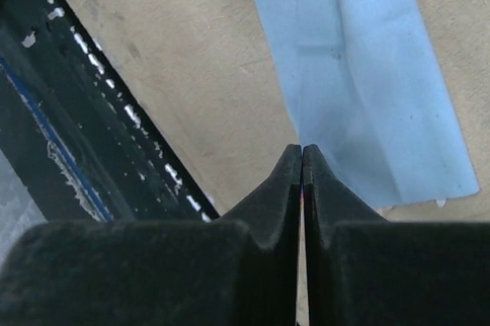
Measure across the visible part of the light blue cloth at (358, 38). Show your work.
Real size: about 6.3 cm
Edge pixels: (276, 67), (420, 17)
Apparent size = sqrt((420 - 276)^2 + (67 - 17)^2) = 152 px
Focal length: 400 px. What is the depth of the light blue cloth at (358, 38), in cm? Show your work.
Distance = focal length * real size / apparent size = 400 * 6.3 / 152 = 16.6 cm
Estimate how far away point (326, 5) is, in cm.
15.7
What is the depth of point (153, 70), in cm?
20.2
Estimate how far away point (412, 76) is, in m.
0.15
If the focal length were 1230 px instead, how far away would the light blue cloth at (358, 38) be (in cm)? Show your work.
Distance = focal length * real size / apparent size = 1230 * 6.3 / 152 = 51.0 cm
